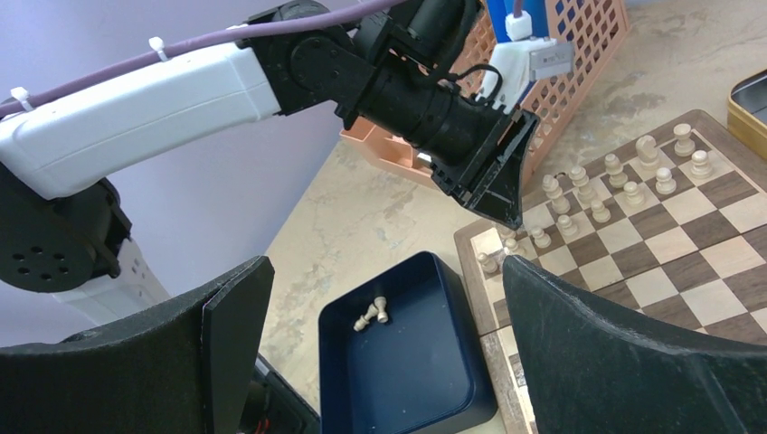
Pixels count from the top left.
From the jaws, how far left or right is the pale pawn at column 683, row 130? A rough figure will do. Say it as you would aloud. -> twenty-seven centimetres to the right
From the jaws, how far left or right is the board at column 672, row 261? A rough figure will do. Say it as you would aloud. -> twenty-four centimetres to the right
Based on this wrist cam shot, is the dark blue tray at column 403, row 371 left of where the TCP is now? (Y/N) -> N
